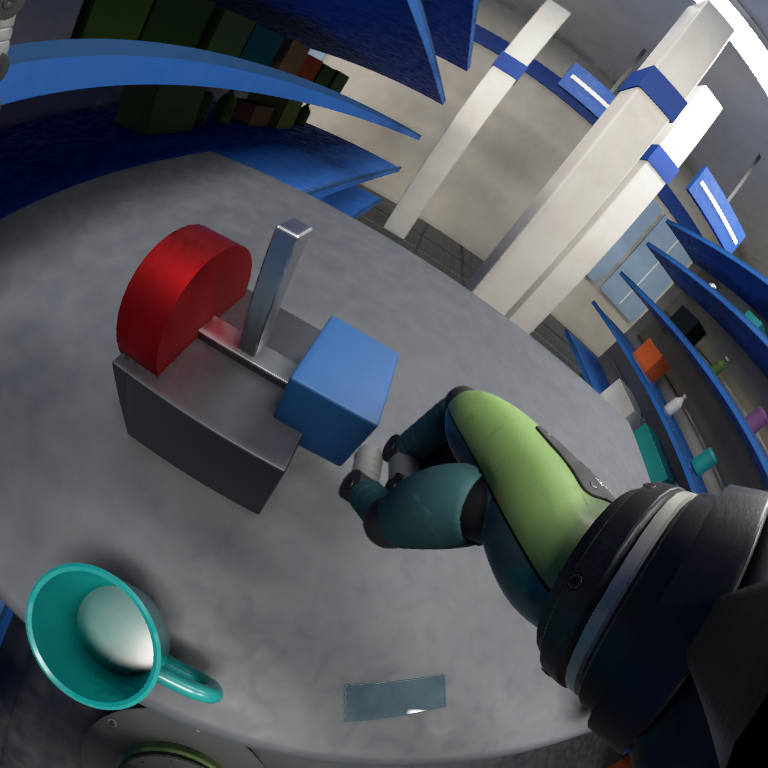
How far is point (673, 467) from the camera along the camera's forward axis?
1807 mm

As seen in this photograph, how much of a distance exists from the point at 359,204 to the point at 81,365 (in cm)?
248.7

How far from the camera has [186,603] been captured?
0.160 m

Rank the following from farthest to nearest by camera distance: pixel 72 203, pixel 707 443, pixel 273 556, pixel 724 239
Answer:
1. pixel 724 239
2. pixel 707 443
3. pixel 72 203
4. pixel 273 556

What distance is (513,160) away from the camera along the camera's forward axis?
3.466 meters

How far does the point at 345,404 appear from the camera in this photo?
0.574 ft

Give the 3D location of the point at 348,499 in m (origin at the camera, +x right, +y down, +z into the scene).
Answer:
(-0.017, 0.055, 0.150)

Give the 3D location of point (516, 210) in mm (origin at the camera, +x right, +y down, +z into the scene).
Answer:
(1868, -2446, 3915)

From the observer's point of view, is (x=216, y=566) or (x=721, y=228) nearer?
(x=216, y=566)

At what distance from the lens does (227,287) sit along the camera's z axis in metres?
0.202

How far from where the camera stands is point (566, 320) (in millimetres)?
4782

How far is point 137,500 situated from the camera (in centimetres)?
18.5

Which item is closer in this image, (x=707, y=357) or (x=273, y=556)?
(x=273, y=556)

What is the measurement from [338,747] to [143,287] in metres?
0.333

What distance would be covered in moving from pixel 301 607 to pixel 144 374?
7.70 inches

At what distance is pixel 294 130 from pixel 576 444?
2.479 m

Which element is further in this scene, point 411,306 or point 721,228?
point 721,228

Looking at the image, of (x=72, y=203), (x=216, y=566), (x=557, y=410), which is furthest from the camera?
(x=557, y=410)

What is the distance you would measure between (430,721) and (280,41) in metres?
2.281

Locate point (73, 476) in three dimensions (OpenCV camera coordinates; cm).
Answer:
(-23.5, 7.0, 16.1)

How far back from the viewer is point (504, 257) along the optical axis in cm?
165.7

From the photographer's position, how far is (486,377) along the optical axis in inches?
21.63

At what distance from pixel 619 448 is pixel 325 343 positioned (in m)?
0.885
